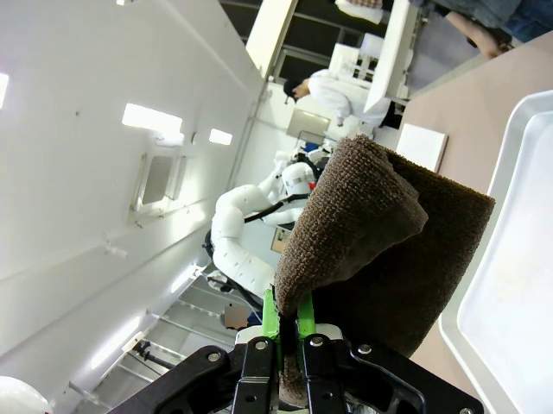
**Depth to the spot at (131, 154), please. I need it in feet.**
8.4 feet

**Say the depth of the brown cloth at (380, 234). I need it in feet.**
0.4 feet

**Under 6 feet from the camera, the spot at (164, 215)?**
no

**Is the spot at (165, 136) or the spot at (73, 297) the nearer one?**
the spot at (73, 297)

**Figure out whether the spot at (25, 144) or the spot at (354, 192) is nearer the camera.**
the spot at (354, 192)

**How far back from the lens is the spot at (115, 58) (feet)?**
6.1 feet

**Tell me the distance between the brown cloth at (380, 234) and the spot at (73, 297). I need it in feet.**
9.0 feet

